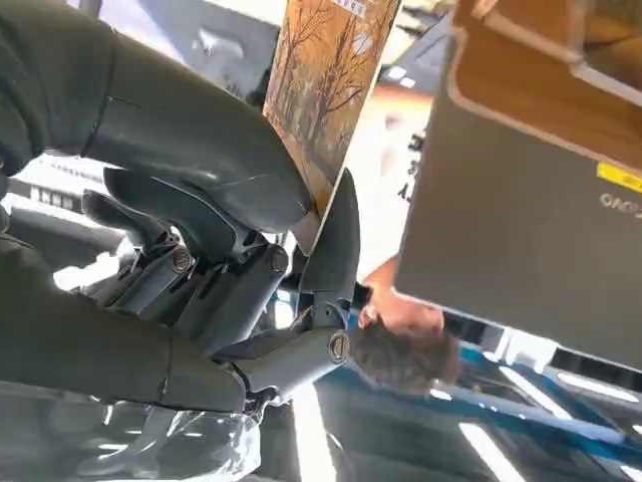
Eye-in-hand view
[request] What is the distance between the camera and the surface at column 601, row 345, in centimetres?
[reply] Somewhere near 33 centimetres.
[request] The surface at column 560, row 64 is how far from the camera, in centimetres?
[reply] Its depth is about 19 centimetres.
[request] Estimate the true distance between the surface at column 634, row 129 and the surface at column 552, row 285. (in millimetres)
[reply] Estimated: 156 millimetres.
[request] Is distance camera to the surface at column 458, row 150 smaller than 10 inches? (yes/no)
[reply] No
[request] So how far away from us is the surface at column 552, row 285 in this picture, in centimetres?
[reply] Looks like 33 centimetres.
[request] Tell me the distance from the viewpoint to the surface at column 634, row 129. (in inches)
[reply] 8 inches.
